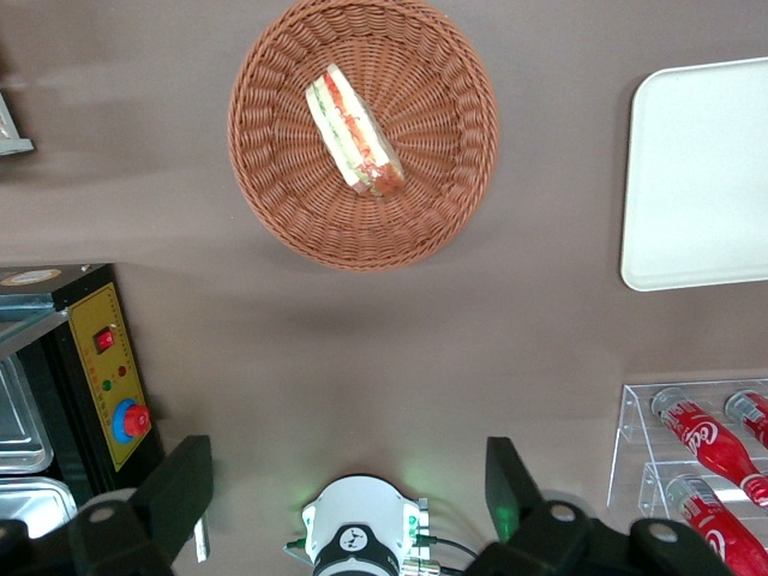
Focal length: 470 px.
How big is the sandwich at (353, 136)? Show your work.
True size ≈ 14.5 cm
Edge pixels: (321, 77), (385, 196)
Size in pixels = sqrt((385 - 321)^2 + (196 - 77)^2) = 135 px
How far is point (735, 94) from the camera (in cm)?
53.0
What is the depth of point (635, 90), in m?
0.53
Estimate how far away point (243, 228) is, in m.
0.60
